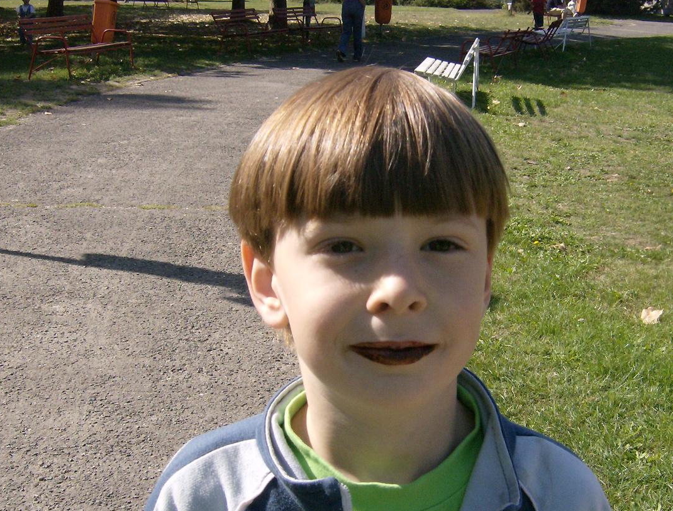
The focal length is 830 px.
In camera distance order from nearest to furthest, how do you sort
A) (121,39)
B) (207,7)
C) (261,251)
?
(261,251) → (121,39) → (207,7)

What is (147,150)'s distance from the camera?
9095 millimetres

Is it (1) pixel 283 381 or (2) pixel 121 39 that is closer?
(1) pixel 283 381

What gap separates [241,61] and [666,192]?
36.4ft

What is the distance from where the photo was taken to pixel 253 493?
1.39 meters

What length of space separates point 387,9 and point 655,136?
16.6 meters

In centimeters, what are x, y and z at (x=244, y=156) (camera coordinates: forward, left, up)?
(155, 17, 18)

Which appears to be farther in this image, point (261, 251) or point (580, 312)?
point (580, 312)

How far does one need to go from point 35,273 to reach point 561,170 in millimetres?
5393

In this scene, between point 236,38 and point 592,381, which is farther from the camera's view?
point 236,38

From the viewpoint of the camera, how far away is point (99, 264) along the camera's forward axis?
18.9 feet

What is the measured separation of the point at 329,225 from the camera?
4.40 ft

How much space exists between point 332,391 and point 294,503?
0.20 metres

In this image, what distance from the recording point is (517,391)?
389 centimetres

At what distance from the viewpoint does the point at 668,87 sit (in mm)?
15343

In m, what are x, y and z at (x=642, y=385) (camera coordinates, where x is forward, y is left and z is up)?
(3.96, -1.49, -0.63)

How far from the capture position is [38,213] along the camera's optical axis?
6.85 m

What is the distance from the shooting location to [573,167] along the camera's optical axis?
29.0ft

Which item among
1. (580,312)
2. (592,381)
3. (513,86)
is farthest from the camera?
(513,86)

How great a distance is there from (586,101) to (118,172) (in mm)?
8193

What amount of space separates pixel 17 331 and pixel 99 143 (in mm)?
4915

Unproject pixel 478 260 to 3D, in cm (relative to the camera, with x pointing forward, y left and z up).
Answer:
(140, -24, -1)

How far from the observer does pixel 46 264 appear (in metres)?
5.74
